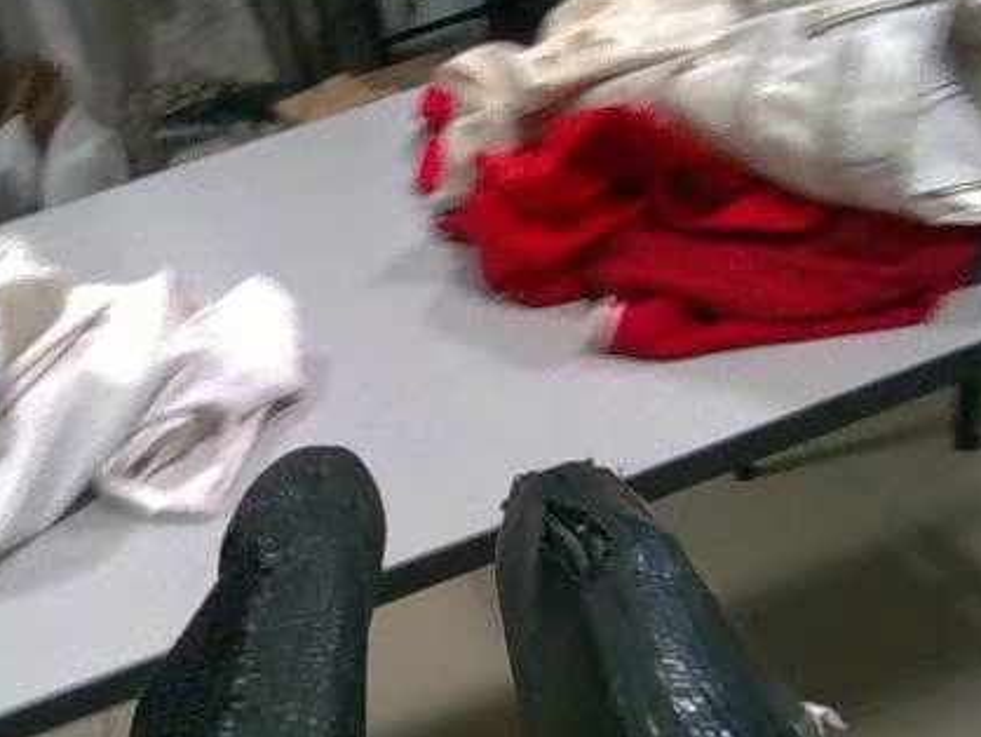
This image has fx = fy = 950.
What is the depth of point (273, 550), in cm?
7.3
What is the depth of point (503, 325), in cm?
45.2
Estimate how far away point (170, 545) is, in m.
0.363
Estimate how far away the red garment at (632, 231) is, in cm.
46.7
